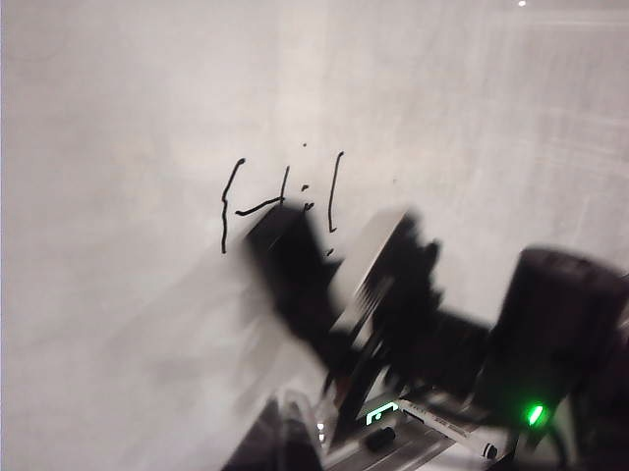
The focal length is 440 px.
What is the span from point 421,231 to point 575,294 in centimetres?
21.7

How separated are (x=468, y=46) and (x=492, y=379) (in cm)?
29.6

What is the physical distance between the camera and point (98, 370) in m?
0.314

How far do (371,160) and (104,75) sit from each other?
0.217m

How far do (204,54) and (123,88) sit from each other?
5.5 centimetres

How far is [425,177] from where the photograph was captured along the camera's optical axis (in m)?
0.439

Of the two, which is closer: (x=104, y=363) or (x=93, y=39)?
(x=93, y=39)

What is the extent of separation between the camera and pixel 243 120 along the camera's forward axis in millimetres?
313

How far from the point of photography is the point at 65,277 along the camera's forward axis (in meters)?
0.281

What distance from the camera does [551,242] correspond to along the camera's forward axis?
63.4 cm

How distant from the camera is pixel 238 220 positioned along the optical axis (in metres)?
0.338

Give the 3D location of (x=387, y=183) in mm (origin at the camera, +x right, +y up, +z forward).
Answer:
(60, 50, 413)

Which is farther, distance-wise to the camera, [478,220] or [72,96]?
[478,220]

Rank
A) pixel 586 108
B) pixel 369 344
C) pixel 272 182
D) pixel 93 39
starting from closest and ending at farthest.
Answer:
pixel 93 39 < pixel 369 344 < pixel 272 182 < pixel 586 108

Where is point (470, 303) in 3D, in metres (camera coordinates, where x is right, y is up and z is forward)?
(0.187, -0.085, 0.567)

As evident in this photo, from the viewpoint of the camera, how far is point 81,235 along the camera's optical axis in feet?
0.913

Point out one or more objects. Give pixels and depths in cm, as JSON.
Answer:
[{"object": "green light", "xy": [536, 415], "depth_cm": 27.3}]

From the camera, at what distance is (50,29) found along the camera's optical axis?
0.772ft
